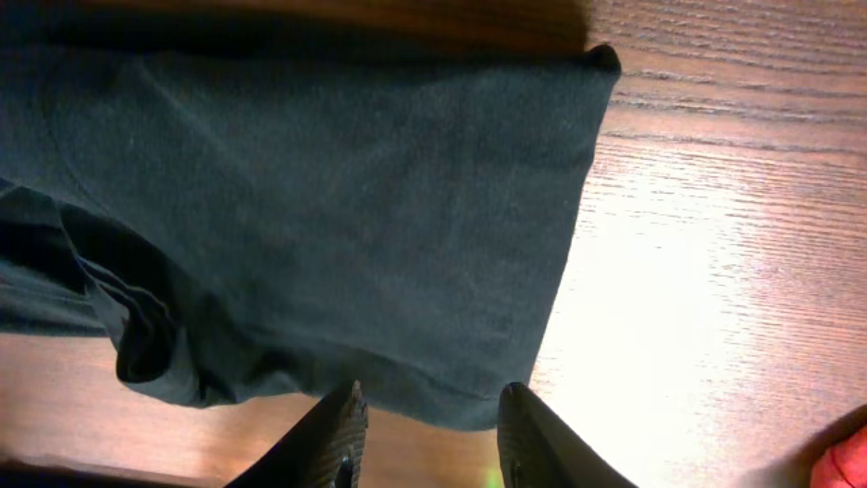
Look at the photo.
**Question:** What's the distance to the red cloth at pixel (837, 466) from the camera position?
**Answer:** about 23.1 cm

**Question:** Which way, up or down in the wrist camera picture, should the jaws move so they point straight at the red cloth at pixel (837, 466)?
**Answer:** down

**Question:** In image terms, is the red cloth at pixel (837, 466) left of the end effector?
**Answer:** no

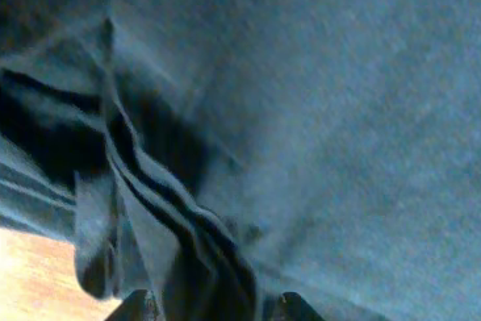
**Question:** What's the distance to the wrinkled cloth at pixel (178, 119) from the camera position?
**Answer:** about 12.2 cm

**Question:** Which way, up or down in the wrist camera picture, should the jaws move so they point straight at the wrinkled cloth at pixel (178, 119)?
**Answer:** up

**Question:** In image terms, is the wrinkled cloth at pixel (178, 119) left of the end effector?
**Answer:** yes

